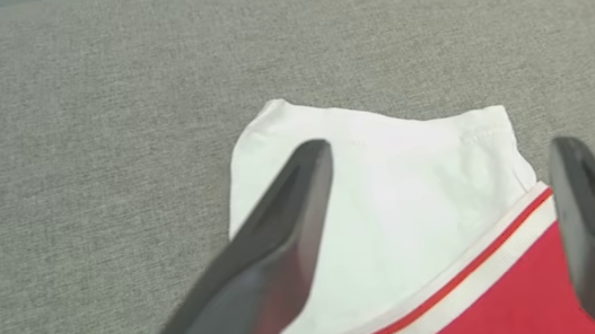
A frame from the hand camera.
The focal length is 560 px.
- Would you say pixel <399, 221> or pixel <583, 85> is farther from the camera?
- Pixel <583, 85>.
- Compute the depth of pixel <386, 272> in camera coordinates.
- 22.2 cm.
- Determine whether pixel <408, 6> is positioned farther from the camera than pixel <344, 128>. Reply YES or NO.
- YES.
- Depth reading at pixel <289, 79>?
- 28.4 cm.
